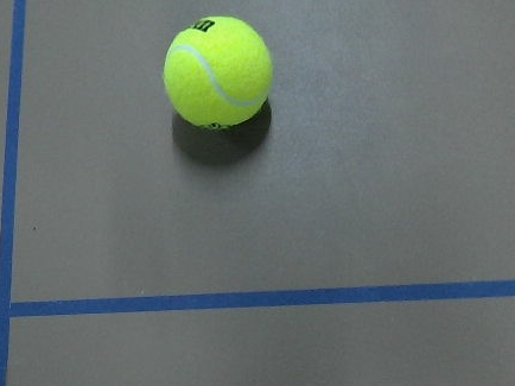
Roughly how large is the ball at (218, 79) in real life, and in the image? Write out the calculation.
True size ≈ 6.3 cm
Edge pixels: (218, 17), (218, 127)
Size in pixels = 127 - 17 = 110 px
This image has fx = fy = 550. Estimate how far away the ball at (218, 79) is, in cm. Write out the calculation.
Distance from the camera = focal length * true size / size in pixels = 550 * 6.3 / 110 = 31.5 cm
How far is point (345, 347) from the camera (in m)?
0.343
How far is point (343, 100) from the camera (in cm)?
36.6
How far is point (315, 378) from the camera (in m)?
0.343
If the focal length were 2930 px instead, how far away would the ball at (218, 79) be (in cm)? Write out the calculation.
Distance from the camera = focal length * true size / size in pixels = 2930 * 6.3 / 110 = 167.8 cm
